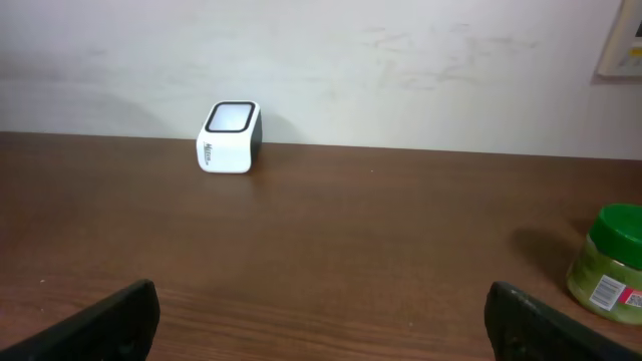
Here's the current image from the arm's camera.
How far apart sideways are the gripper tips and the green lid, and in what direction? 0.238 metres right
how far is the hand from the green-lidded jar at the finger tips ~0.301 metres
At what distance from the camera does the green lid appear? ~0.258 metres
